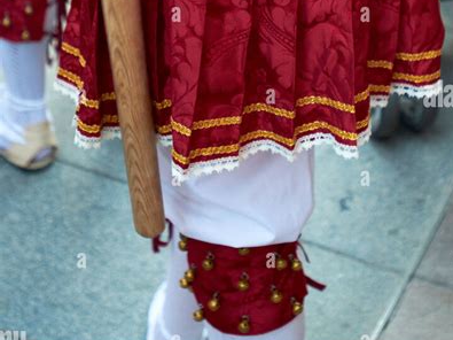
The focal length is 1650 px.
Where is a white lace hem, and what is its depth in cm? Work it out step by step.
Pixel: (254, 145)
Endpoints: (78, 145), (439, 90)
Size in the image = sqrt((439 - 78)**2 + (145 - 90)**2) = 365 px
True size ~ 42.6 cm
Distance = focal length * true size / size in the image = 1650 * 42.6 / 365 = 192.6 cm
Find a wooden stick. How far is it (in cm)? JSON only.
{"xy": [124, 10], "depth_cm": 181.2}
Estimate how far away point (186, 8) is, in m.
1.838
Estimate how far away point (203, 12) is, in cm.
183.3
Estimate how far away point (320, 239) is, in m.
2.694
